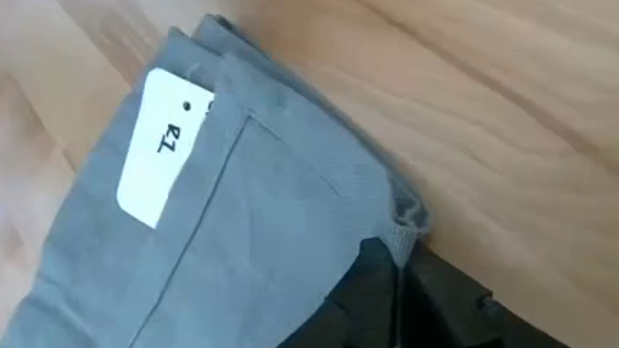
[request] Is the spot at pixel <168, 118> nearer to the camera than the spot at pixel <40, 194>, or the other way round?
[reply] The spot at pixel <168, 118>
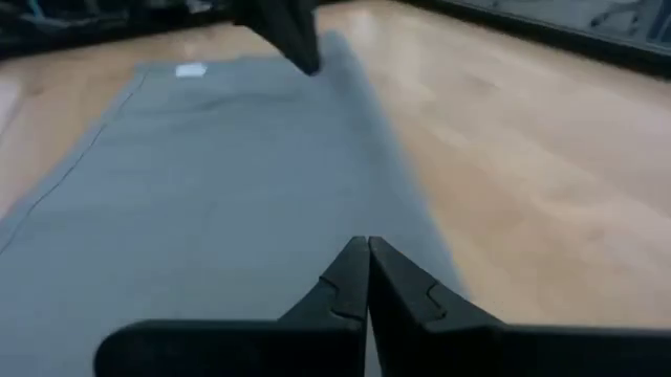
[request] Is the spot at pixel <526, 178> nearer to the camera than the spot at pixel <51, 40>, or the other way round?
[reply] The spot at pixel <526, 178>
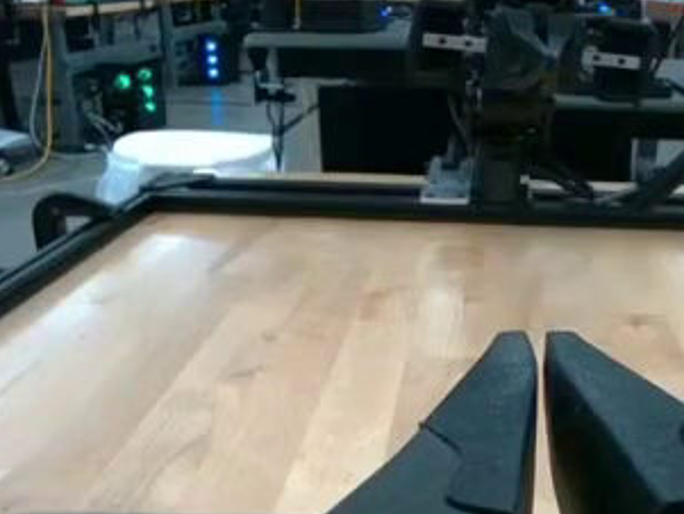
[request] Is the spot at pixel <14, 360> nearer to the camera than the spot at pixel <660, 199>, or the other way round?
[reply] The spot at pixel <14, 360>
